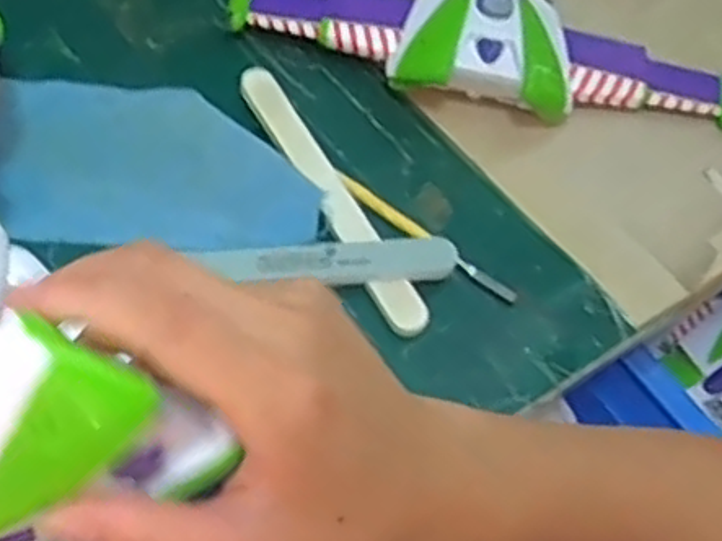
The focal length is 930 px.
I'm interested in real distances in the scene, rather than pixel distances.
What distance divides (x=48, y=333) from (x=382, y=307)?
0.892 ft

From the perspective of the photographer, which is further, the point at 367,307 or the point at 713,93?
the point at 713,93

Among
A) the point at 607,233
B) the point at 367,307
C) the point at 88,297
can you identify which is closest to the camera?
the point at 88,297

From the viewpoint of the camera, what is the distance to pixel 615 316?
0.49 meters

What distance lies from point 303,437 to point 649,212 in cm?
35.2

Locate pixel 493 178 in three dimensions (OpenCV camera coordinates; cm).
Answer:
(6.9, -5.0, 53.1)

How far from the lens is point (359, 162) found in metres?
0.52

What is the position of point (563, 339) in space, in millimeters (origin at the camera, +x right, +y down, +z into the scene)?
(96, 34, 482)

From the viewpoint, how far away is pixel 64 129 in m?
0.49

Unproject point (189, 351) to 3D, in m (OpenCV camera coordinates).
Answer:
(-0.041, 0.019, 0.216)

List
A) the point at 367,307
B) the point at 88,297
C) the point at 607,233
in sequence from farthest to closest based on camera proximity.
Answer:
the point at 607,233
the point at 367,307
the point at 88,297

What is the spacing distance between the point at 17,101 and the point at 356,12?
0.20 m

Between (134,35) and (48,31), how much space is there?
5.1 centimetres

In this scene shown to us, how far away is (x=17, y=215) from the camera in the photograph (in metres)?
0.46

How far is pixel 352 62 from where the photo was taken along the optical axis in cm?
55.2

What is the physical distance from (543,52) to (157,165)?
221mm

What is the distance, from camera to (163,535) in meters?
0.23

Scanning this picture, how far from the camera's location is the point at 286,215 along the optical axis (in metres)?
0.48

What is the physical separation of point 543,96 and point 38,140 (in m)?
0.28

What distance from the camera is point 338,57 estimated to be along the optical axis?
551mm

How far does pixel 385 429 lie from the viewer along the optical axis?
250 millimetres

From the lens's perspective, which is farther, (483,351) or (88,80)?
(88,80)

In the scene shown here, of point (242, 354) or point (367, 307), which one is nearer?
point (242, 354)
